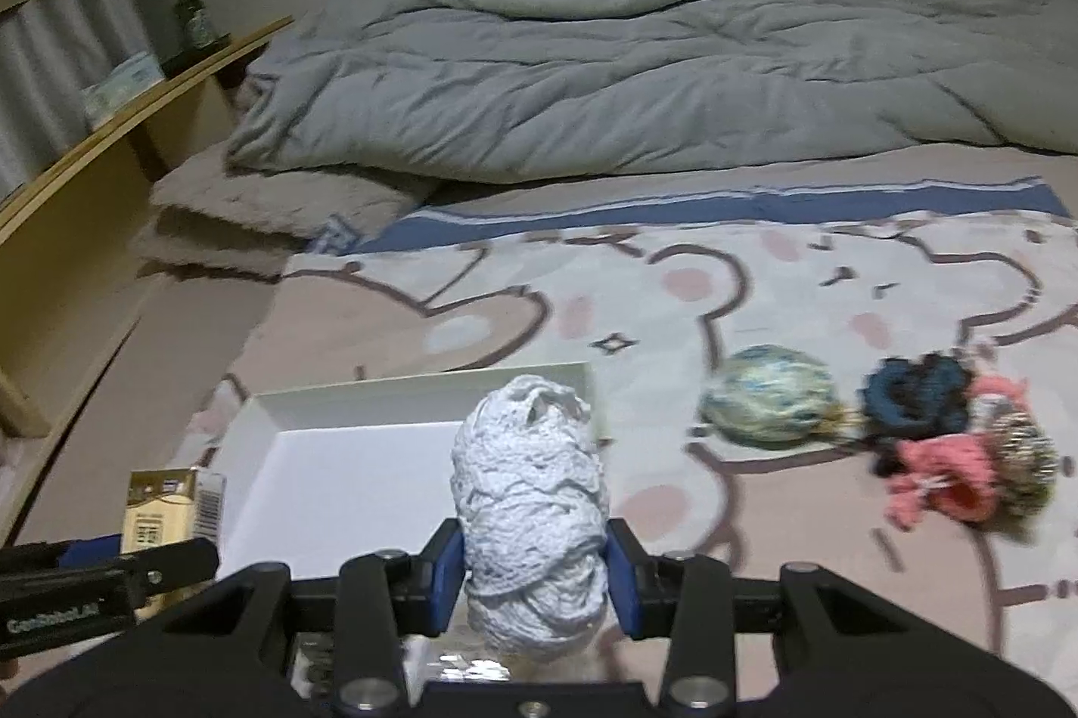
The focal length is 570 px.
[request] Looking at the picture, what's the actual width of the white yarn ball @ (526, 496)? Round it. Say it as you would aloud.
[reply] Four centimetres
[request] Which is farther from the spot the photo was taken from, the white yarn ball @ (526, 496) or the green-blue yarn ball @ (768, 408)?
[reply] The green-blue yarn ball
[request] How much distance lies between the tissue pack @ (164, 496) and the green-blue yarn ball @ (768, 408), point to point? Round it. Say it as you would aloud.
[reply] Thirty-five centimetres
